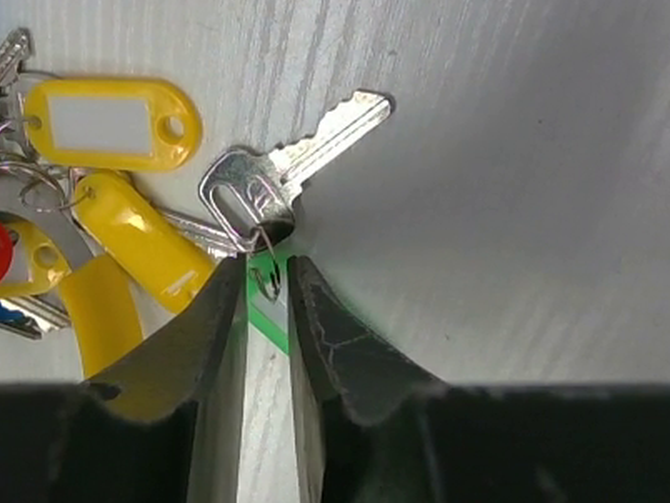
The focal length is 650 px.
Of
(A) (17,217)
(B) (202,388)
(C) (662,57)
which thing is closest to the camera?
(B) (202,388)

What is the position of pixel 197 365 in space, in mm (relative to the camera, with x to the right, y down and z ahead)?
(-18, 15, 85)

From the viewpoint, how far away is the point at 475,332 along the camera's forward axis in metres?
0.150

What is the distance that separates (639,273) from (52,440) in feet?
0.405

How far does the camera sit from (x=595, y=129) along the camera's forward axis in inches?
4.79

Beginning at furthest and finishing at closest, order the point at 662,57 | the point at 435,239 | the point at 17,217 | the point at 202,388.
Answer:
the point at 17,217, the point at 435,239, the point at 662,57, the point at 202,388

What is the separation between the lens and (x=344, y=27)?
0.416ft

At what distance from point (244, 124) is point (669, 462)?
12.2cm

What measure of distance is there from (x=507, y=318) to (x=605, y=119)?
0.048 meters

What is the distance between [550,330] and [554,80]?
0.054 m

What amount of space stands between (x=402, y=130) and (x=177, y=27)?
2.15 inches

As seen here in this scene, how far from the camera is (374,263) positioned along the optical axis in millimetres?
150

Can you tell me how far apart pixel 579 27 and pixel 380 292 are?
2.76 inches

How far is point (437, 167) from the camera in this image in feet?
0.442

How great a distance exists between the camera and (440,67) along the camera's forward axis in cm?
12.5

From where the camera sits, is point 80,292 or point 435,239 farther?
point 80,292

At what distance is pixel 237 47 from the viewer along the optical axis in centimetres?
13.6

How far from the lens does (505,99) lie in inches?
4.88

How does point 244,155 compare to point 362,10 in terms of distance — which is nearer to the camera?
point 362,10

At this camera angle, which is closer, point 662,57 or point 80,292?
point 662,57

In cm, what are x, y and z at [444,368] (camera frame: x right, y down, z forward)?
(2.5, 2.7, 15.8)

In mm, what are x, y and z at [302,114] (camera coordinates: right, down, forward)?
(-7, -30, 139)

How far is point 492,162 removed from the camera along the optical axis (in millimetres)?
131
